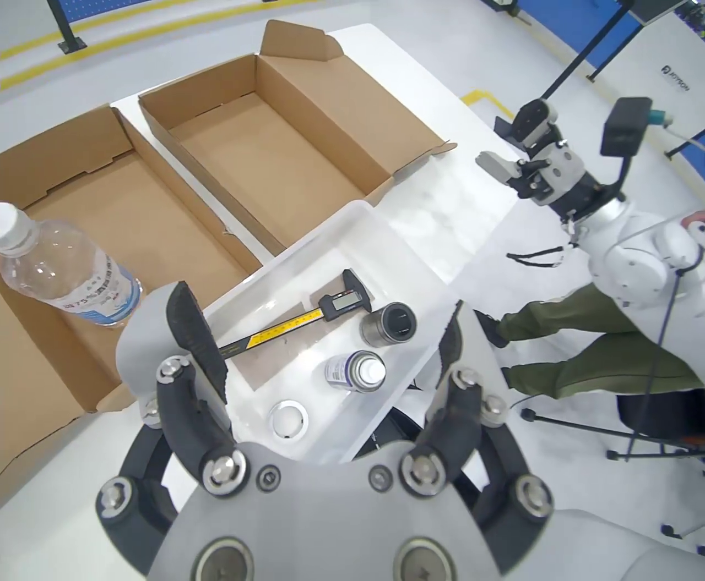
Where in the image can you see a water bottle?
[59, 274]

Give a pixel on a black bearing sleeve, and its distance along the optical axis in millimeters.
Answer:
(389, 324), 347 millimeters

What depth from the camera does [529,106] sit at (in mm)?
339

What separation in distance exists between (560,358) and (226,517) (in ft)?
6.207

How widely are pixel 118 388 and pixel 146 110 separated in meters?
0.374

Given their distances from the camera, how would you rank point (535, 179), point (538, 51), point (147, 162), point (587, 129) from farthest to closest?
point (538, 51)
point (587, 129)
point (147, 162)
point (535, 179)

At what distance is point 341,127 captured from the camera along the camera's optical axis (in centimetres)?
41.2

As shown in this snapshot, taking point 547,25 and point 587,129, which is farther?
point 547,25

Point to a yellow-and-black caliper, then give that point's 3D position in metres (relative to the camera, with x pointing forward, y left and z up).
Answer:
(308, 320), at (0.359, 0.034, -0.036)

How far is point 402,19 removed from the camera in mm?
2402

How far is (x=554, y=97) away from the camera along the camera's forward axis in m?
2.601

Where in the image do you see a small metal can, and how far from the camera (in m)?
(354, 372), 0.263 m

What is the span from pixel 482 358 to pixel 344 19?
318.4cm

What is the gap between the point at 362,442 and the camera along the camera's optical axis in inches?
9.90

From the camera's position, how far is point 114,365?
0.961 feet

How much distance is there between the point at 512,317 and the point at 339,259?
43.67 inches

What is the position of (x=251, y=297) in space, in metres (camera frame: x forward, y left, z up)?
(0.315, 0.098, -0.004)

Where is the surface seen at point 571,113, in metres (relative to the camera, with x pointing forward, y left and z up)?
(2.580, -2.539, 1.923)

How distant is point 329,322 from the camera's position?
1.233ft

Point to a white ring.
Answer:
(287, 420)

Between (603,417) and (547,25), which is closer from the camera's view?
(603,417)

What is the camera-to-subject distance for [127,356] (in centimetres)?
8.7
